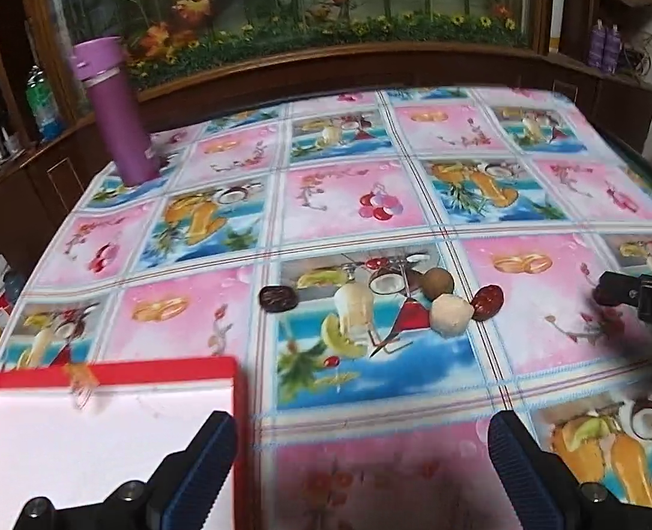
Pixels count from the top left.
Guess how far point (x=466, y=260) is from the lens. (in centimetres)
around 26.9 centimeters

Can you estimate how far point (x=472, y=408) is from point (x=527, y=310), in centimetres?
around 8.9 centimeters

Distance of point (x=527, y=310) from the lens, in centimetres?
around 22.8 centimeters

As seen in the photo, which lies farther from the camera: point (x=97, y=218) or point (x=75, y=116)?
point (x=75, y=116)

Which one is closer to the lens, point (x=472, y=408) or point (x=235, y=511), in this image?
point (x=235, y=511)

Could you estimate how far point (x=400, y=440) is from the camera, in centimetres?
around 17.6 centimeters

